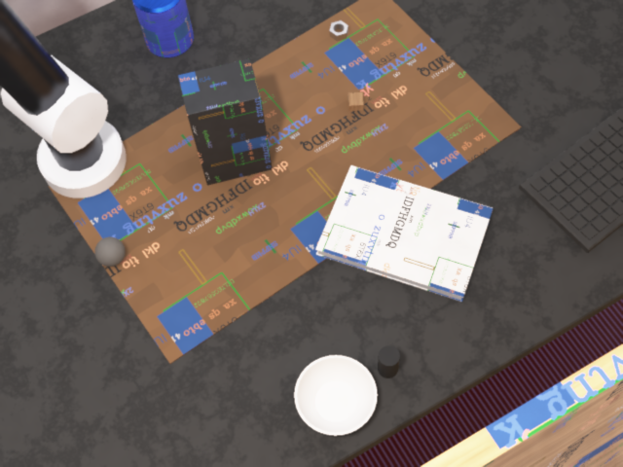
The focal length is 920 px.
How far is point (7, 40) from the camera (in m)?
1.010
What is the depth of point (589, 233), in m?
1.222
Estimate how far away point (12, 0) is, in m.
1.455
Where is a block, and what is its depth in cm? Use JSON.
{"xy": [355, 101], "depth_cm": 133.4}
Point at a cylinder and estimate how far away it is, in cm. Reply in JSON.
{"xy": [388, 362], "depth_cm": 112.0}
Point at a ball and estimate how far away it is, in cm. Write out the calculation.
Position in the image: (110, 251)
Edge pixels: (94, 251), (125, 251)
Span in the image = 125 − 94 = 31 px
Physical span ≈ 3.9 cm
Distance from the camera = focal length × physical span ÷ span in the image = 920 × 3.9 ÷ 31 = 115.7 cm
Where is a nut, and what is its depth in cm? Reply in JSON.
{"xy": [337, 26], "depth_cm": 140.8}
